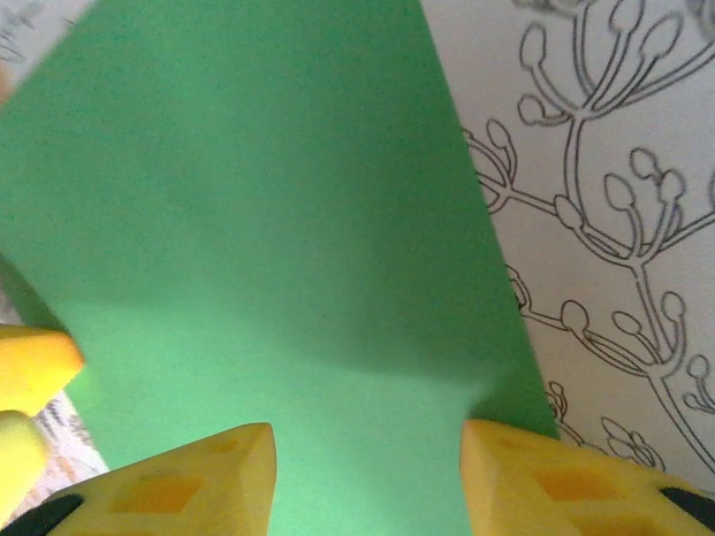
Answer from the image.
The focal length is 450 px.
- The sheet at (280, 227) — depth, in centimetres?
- 9.7cm
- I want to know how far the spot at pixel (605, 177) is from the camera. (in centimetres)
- 6.4cm
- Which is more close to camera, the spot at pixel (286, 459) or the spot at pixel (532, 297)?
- The spot at pixel (532, 297)
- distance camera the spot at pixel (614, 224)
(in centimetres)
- 6.6cm
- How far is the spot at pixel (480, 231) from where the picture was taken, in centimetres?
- 7.6cm
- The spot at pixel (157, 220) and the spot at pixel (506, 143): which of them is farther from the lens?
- The spot at pixel (157, 220)
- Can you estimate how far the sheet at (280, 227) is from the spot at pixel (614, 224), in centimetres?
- 6.3cm
